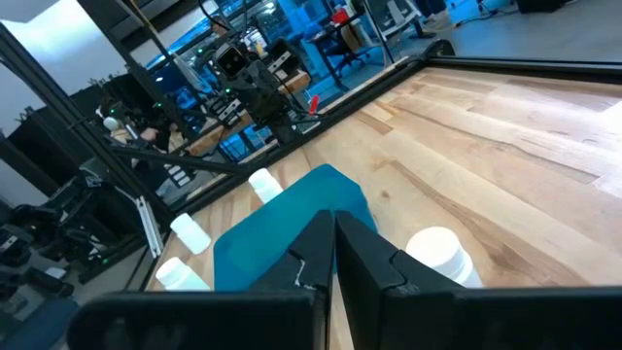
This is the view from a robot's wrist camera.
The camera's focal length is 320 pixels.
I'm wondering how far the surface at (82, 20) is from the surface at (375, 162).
about 13.6 feet
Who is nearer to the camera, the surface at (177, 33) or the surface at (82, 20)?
the surface at (82, 20)
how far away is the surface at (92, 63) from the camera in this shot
about 11.4 feet
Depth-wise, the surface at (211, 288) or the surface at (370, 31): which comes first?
the surface at (211, 288)
